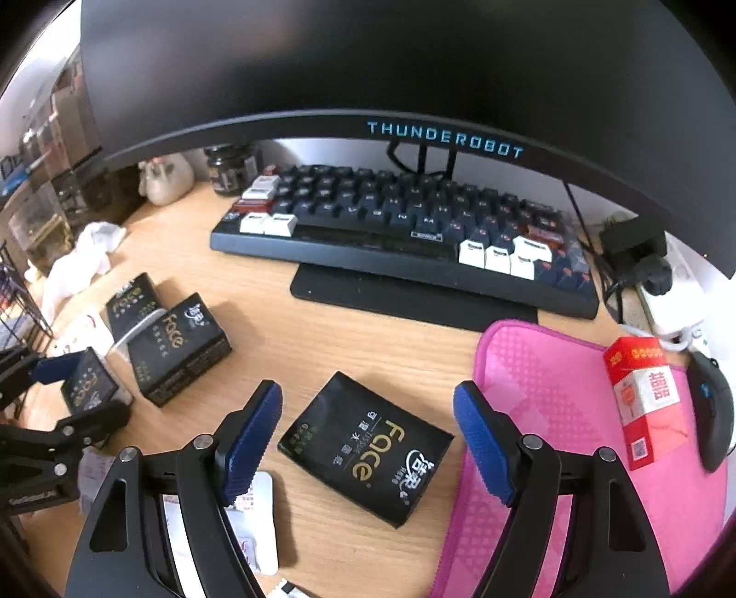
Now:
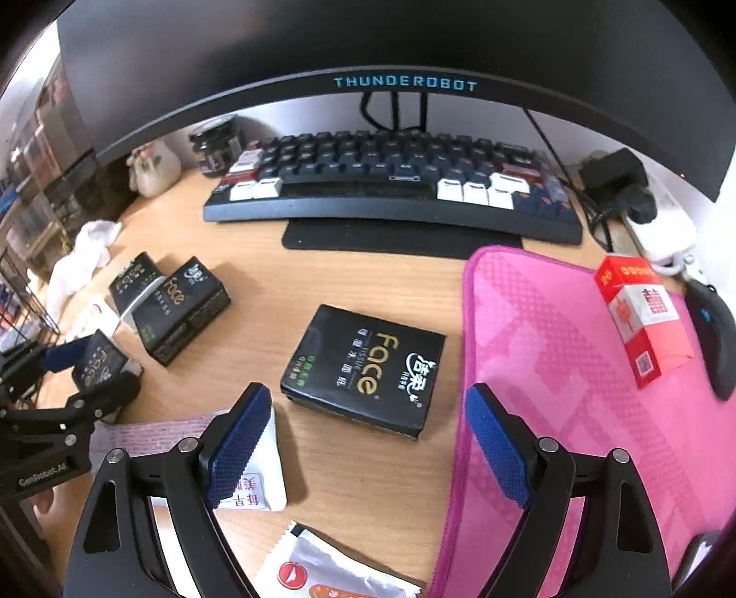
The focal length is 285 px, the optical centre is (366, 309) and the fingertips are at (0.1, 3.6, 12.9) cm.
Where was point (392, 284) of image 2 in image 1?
[401, 353]
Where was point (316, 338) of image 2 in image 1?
[323, 409]
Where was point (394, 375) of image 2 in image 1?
[391, 468]
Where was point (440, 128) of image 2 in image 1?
[467, 178]
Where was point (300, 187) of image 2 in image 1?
[315, 230]
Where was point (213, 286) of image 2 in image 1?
[214, 334]
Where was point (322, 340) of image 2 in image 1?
[328, 413]
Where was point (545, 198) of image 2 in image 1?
[566, 268]
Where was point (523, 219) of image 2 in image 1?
[542, 290]
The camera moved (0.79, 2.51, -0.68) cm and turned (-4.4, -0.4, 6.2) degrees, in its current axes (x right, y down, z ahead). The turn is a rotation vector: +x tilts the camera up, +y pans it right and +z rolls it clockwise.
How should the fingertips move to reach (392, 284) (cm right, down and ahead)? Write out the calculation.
In image 1: (401, 353)
Lens distortion: small
With the camera's turn undone = (401, 353) rotated by (4.4, 0.4, -6.2) degrees = (406, 327)
Shift in y = 327 − 284 = 43 px
Pixels from centre = 327 − 309 = 18 px
Depth = (focal length × move down − pixels from centre × move ahead) ÷ shift = (285 × 2.51 − 18 × (-0.68)) ÷ 43 = (715.35 − (-12.24)) ÷ 43 = 727.59 ÷ 43 = 16.9 cm
Right of the camera = (x − centre x) × depth ÷ focal length = (392 − 366) × 16.9 ÷ 285 = 1.5 cm
Down from the camera = (y − centre y) × depth ÷ focal length = (284 − 309) × 16.9 ÷ 285 = -1.5 cm
Offset = (right, down, depth) − fingertips = (1.5, -1.5, 16.9) − (0.1, 3.6, 12.9) = (1.4, -5.1, 4.0) cm
If I closed now, would that point be between the fingertips? no
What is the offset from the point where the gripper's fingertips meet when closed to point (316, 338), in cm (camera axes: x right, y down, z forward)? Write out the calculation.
In image 1: (323, 409)
Lens distortion: too large to triangulate
Estimated depth ≈ 12.4 cm
Right of the camera = (x − centre x) × depth ÷ focal length = (316 − 366) × 12.4 ÷ 285 = -2.2 cm
Down from the camera = (y − centre y) × depth ÷ focal length = (338 − 309) × 12.4 ÷ 285 = 1.3 cm
Offset = (right, down, depth) − fingertips = (-2.2, 1.3, 12.4) − (0.1, 3.6, 12.9) = (-2.3, -2.3, -0.5) cm
If I closed now, would that point be between the fingertips? no
